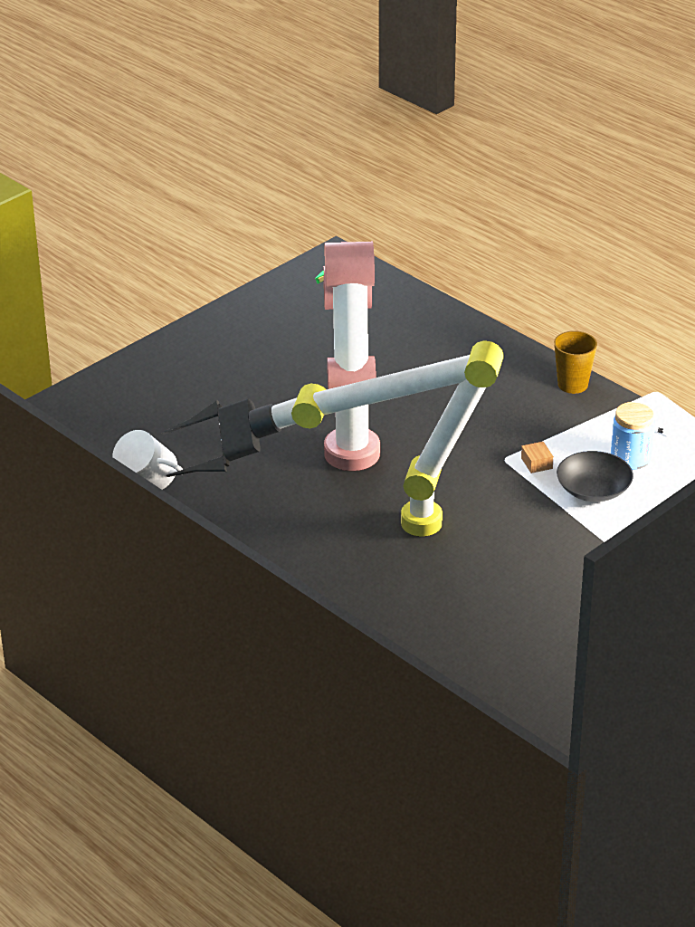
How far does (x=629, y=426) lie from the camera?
14.147 ft

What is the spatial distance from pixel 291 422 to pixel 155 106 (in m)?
2.95

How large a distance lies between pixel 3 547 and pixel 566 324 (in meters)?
1.90

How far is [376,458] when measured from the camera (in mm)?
4392

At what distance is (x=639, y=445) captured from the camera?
14.217 ft

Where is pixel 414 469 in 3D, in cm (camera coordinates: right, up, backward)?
(12.2, -1.1, -415.7)

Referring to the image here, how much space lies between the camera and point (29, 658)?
4804 mm

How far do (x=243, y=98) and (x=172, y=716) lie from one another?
2.99 metres

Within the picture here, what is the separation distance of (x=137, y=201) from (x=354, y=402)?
251.1cm

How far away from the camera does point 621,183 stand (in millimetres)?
6537

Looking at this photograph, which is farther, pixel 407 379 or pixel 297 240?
pixel 297 240

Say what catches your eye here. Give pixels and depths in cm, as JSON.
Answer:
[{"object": "jar", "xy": [633, 434], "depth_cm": 431.6}, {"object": "bowl", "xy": [595, 475], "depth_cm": 435.5}]

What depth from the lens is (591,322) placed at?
5.96 meters

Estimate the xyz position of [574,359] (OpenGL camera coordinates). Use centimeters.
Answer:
(45.2, 20.6, -451.5)

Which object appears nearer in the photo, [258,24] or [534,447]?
[534,447]

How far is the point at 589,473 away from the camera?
435.7 cm

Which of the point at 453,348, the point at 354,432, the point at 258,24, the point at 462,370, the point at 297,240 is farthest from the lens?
the point at 258,24

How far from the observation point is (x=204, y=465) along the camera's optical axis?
4.24 metres
